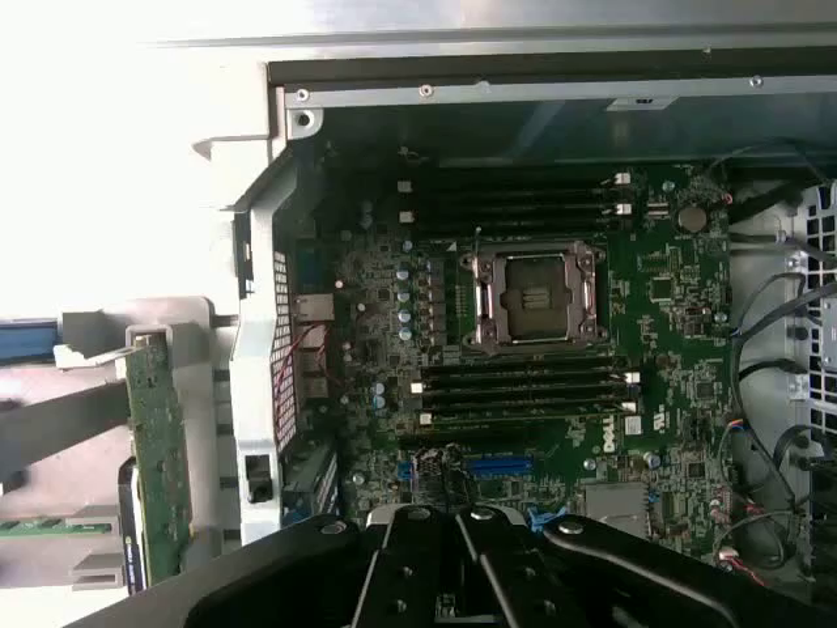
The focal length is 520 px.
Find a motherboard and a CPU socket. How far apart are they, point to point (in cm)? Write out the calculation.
Motherboard: pixel (515, 347), depth ≈ 35.8 cm
CPU socket: pixel (536, 288), depth ≈ 35.8 cm
Offset across the image ≈ 4.3 cm
Depth offset = 35.8 - 35.8 = 0.0 cm
Distance = sqrt(offset across the image^2 + depth offset^2) = sqrt(4.3^2 + 0.0^2) = 4.3 cm
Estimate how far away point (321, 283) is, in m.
0.35
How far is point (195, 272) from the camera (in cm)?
37.2
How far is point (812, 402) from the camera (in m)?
0.37
